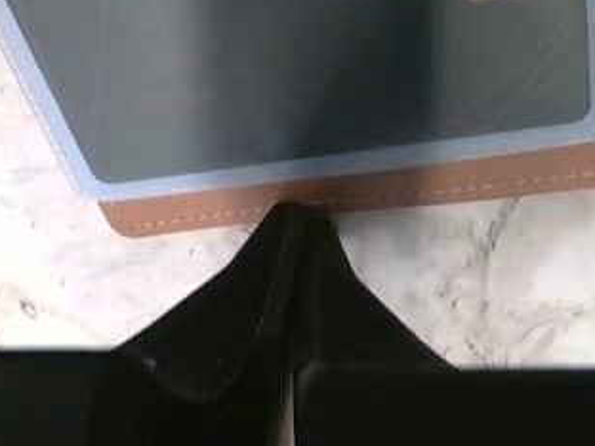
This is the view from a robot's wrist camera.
From the lens, pixel <176, 10> is about 10.8 centimeters away.
The camera sees pixel <44, 258> at a depth of 17.0 centimeters.
The camera sees pixel <199, 157> at a depth of 12.7 centimeters.
Pixel <225, 159> appears at a camera distance of 12.6 centimeters.
Measured point to point, pixel <67, 27> and pixel <58, 227> are 6.0 centimeters apart.
